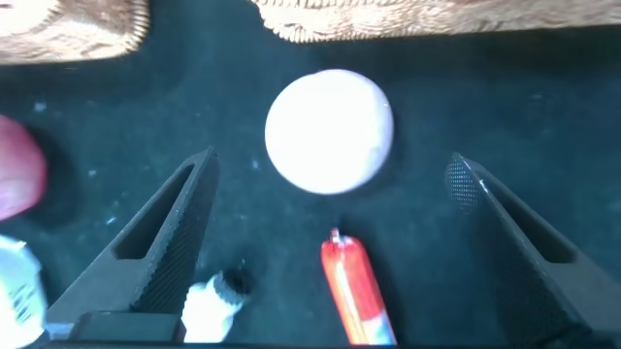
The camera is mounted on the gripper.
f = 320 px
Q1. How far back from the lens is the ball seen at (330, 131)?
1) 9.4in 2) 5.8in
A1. 2

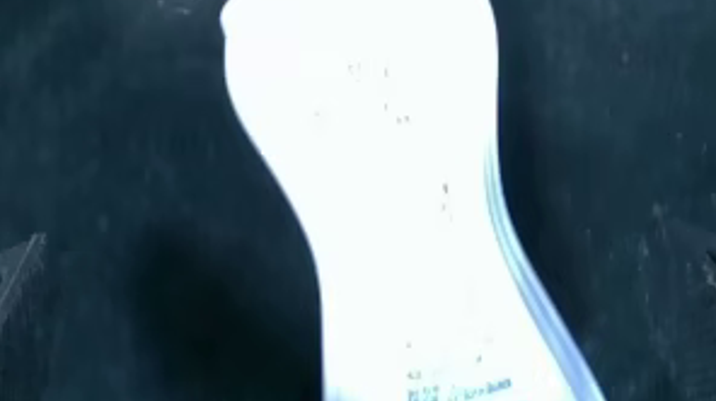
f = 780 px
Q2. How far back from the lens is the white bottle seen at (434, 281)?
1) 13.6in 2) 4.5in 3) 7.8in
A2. 2

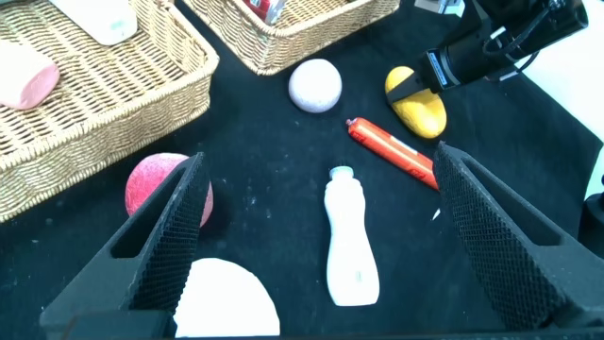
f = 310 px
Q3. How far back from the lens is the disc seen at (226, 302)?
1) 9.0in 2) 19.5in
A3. 1

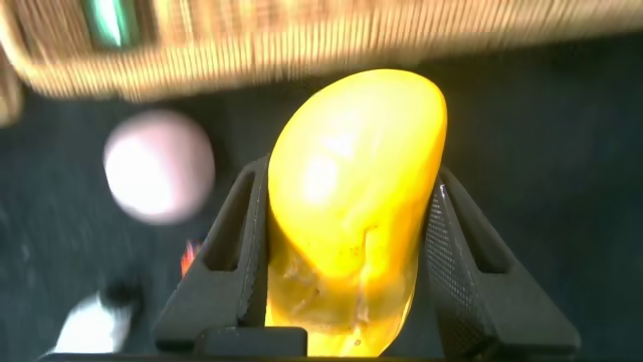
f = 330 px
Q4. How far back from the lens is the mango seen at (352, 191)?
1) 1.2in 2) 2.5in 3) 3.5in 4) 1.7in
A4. 3

